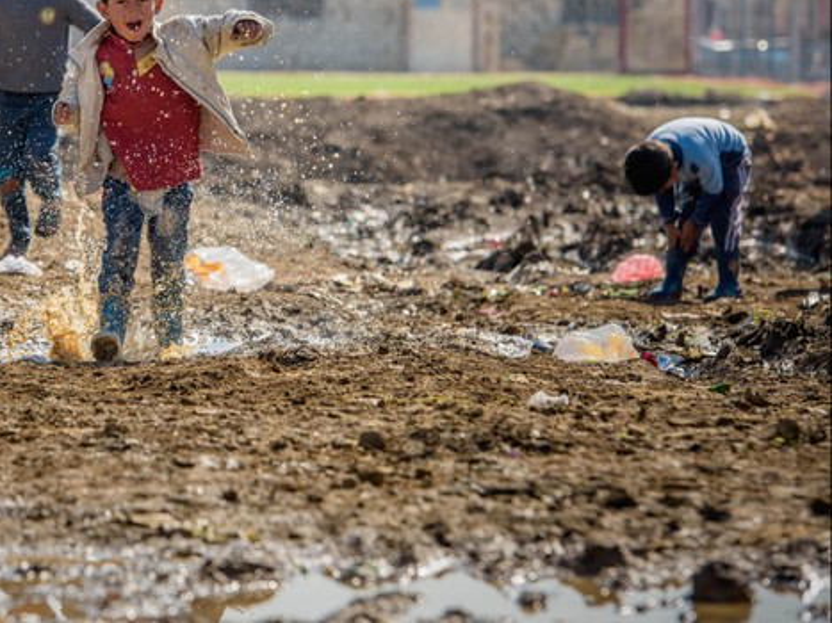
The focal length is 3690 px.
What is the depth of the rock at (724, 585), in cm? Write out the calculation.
Edge pixels: (691, 589), (750, 589)
Real span: about 14.1 cm
Span in the image = 750 - 691 = 59 px
Distance from the camera = focal length * real span / span in the image = 3690 * 14.1 / 59 = 881.8 cm
